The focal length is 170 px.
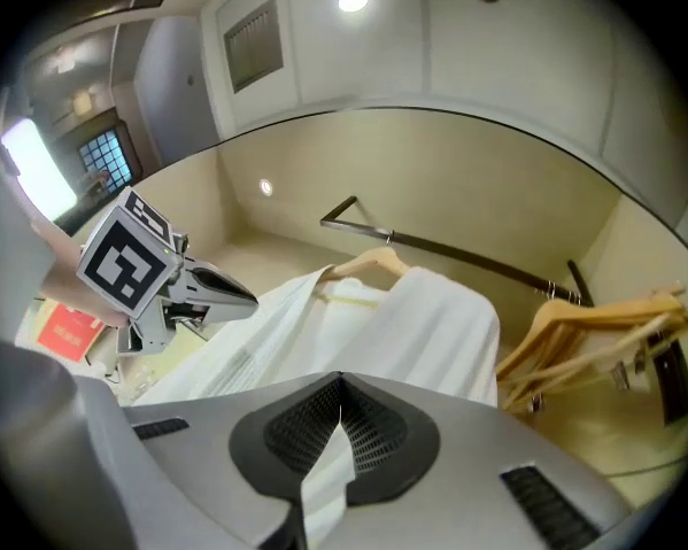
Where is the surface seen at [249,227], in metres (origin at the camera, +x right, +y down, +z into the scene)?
(-0.653, -0.331, 1.102)

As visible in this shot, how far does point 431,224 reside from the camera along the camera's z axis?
0.532 metres

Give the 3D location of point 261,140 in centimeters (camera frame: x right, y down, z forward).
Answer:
(-34.8, -57.4, 59.4)

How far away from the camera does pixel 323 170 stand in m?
0.585

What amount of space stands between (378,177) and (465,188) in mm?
266

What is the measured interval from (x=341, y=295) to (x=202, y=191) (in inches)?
41.69

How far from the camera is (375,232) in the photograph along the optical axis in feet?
1.423

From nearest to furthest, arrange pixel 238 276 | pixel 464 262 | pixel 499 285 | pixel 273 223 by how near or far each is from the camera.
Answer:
pixel 464 262, pixel 499 285, pixel 238 276, pixel 273 223

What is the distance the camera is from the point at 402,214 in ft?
1.839

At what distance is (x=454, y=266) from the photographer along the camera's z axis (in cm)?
58.2

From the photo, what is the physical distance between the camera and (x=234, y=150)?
2.259ft

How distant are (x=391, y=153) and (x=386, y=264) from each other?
359 mm

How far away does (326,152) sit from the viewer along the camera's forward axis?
0.529 meters

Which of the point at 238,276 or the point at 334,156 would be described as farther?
the point at 238,276

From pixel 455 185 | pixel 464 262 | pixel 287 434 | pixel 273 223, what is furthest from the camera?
pixel 273 223

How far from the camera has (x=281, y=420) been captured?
0.186ft

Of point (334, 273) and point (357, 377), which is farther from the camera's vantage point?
point (334, 273)

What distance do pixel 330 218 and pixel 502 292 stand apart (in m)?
0.687

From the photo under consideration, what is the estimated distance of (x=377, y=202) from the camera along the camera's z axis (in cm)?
57.8

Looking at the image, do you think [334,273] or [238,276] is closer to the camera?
[334,273]

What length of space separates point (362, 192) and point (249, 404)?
2.075ft

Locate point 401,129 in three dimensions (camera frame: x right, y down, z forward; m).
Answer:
(0.157, -0.401, 0.385)

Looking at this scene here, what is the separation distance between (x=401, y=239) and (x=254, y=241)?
0.907 meters
